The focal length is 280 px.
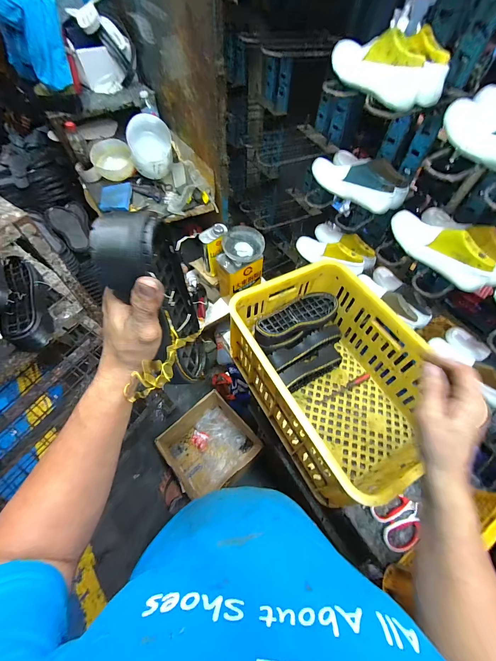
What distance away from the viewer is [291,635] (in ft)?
0.669

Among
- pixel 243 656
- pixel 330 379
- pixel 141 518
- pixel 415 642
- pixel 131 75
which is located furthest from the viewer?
pixel 141 518

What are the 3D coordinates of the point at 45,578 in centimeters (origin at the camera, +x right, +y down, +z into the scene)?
(-18.9, 23.2, 25.8)

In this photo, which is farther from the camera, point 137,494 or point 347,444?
point 137,494

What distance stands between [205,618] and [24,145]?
6.648ft

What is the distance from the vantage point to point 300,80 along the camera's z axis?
1016mm

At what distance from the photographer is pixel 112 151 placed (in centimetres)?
110.4

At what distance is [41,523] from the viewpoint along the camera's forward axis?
28.6 centimetres

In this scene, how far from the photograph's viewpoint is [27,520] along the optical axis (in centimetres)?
28.4

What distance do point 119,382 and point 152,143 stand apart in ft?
3.401

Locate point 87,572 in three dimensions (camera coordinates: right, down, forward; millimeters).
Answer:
(-654, 989, 1126)

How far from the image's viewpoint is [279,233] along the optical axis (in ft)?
5.059

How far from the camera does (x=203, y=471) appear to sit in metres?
1.279

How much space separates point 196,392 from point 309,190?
43.88 inches

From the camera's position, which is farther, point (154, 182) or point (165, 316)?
point (154, 182)

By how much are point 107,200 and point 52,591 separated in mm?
1084

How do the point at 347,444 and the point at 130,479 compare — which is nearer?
the point at 347,444

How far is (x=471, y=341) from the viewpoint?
2.751 ft

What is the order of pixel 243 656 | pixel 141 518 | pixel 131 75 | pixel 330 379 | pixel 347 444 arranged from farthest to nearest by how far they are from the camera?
pixel 141 518 → pixel 131 75 → pixel 330 379 → pixel 347 444 → pixel 243 656

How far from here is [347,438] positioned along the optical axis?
28.20 inches

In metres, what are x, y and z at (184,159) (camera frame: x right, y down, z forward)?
(-0.269, -0.722, 1.167)

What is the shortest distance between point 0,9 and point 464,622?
5.522 feet

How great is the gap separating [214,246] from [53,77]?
75.5 cm
